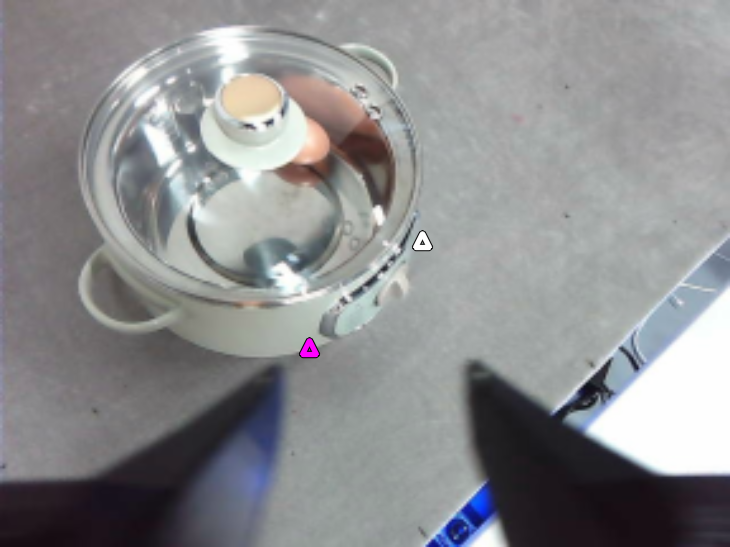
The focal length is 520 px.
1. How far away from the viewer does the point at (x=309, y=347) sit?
0.422 metres
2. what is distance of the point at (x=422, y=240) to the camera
0.521 metres
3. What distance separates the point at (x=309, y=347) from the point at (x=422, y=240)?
0.170 metres
